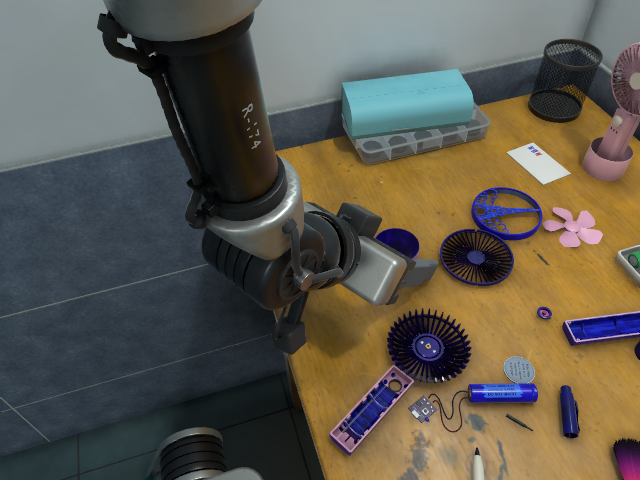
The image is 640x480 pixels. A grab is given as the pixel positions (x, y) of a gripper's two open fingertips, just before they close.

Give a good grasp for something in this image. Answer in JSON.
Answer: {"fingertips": [[489, 379], [497, 414]]}

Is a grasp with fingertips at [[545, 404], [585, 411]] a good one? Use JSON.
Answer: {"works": true}

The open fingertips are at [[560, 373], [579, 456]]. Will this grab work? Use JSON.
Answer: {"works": true}

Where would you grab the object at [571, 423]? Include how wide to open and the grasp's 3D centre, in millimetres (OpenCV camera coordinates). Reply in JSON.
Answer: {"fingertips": [[547, 409], [589, 416]], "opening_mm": 39, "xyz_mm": [245, 170, 520]}

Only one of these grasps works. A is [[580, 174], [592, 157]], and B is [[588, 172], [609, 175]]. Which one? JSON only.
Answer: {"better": "A", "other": "finger_hits_object"}

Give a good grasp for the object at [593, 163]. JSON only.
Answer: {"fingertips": [[577, 155], [611, 185]]}

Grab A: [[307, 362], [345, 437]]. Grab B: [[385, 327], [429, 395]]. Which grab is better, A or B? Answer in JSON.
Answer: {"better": "B", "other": "off_balance"}

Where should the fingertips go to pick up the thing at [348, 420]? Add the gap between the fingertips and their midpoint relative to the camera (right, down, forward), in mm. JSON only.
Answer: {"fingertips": [[374, 339], [433, 399]], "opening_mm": 89, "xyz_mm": [88, 135, 556]}

